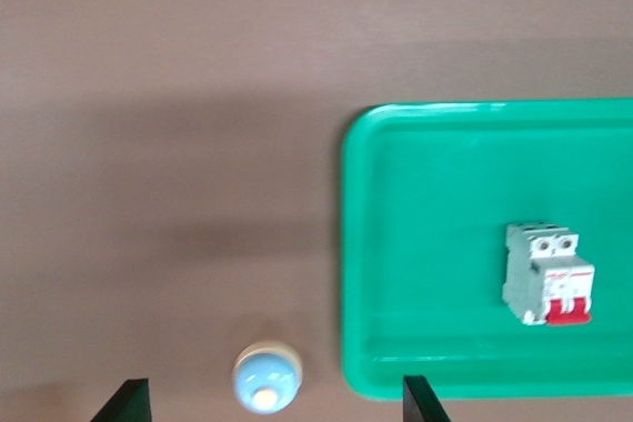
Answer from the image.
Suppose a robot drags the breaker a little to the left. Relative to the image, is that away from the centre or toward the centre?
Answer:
Toward the centre
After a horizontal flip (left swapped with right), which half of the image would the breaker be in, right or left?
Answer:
Left
